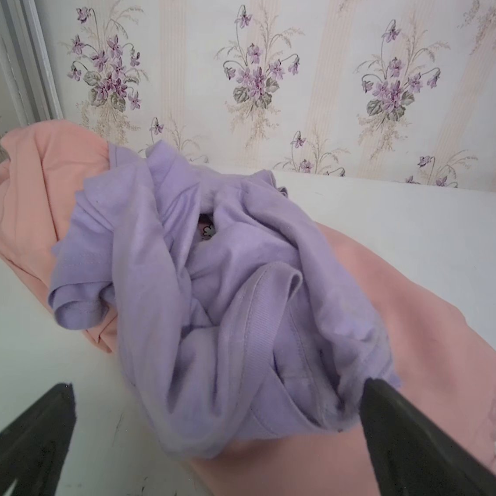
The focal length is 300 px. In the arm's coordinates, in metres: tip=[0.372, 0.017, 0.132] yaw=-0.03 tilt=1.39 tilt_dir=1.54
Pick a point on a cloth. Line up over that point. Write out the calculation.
Cloth: pixel (254, 345)
Spot straight below the gripper: (212, 492)
Error right in the image ≈ 0.020 m
Error up in the image ≈ 0.043 m
Image right, in the arm's axes = (cos(yaw), sin(yaw)) = (cos(-0.03), sin(-0.03)) = (1.000, -0.030)
Image up, in the arm's axes = (-sin(yaw), cos(yaw)) = (0.030, 1.000)
Move = error right · image right + error up · image up = 0.020 · (1.000, -0.030) + 0.043 · (0.030, 1.000) = (0.021, 0.042) m
Target = tip + move = (0.372, 0.017) + (0.021, 0.042) = (0.393, 0.059) m
Distance to move = √(0.021² + 0.042²) = 0.047 m
Already lined up (within 0.02 m)? 0.047 ≥ 0.02, so no
